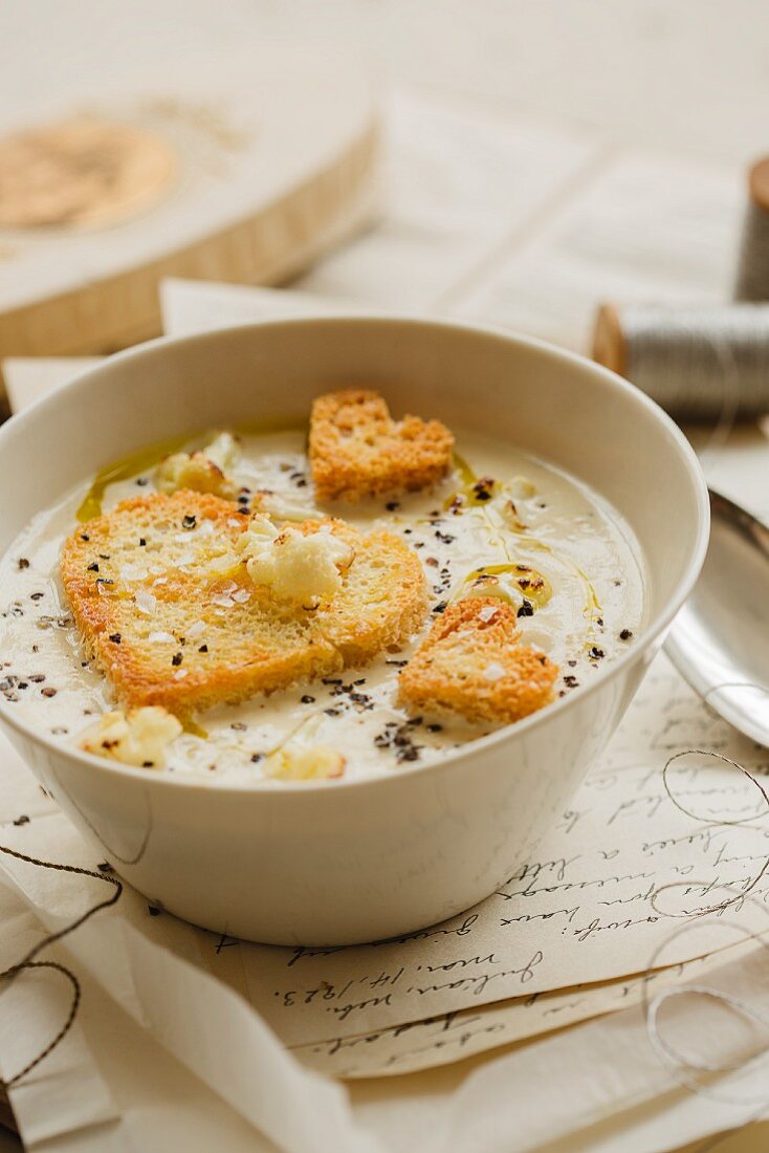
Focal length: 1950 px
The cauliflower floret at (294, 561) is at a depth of 0.38 metres.
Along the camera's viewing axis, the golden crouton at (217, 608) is 0.39 metres out.
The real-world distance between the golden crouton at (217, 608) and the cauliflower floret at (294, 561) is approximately 0.02 metres.
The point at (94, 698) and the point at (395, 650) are 0.06 metres apart.
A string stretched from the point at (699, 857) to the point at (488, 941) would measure 0.05 metres.
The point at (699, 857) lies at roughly 0.40 metres from the camera.
